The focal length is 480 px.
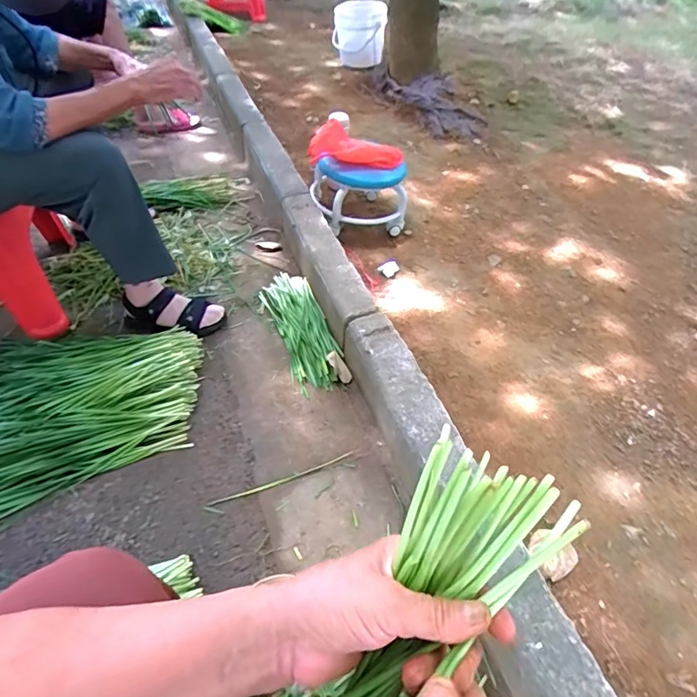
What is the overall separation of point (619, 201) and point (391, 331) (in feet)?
3.885

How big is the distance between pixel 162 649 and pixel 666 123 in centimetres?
259.9

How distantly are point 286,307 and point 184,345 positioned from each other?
268 mm

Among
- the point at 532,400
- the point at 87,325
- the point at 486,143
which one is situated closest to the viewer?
the point at 532,400

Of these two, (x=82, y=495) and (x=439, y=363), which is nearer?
(x=82, y=495)

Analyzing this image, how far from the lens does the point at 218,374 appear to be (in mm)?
1039

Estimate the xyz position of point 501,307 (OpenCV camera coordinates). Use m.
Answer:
(0.394, -0.105, 1.234)

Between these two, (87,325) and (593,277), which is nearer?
(87,325)

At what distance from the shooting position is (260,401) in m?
1.005

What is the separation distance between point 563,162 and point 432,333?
3.713ft

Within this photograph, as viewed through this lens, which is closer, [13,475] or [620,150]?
[13,475]

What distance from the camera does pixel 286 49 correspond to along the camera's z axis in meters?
2.387

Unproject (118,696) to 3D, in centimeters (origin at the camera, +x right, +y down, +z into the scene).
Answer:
(-11.7, 17.8, 24.4)

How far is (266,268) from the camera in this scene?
4.215 ft

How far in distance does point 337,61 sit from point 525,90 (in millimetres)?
858

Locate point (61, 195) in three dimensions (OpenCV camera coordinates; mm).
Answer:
(-502, -267, 837)

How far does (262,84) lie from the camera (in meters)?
2.142

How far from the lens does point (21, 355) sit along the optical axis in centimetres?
103.2

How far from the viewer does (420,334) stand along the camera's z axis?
114.5cm

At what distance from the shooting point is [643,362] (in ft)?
3.736

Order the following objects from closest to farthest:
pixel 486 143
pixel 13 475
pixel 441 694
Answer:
pixel 441 694 < pixel 13 475 < pixel 486 143

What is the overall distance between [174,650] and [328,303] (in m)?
0.855

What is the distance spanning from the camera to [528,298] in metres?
1.265
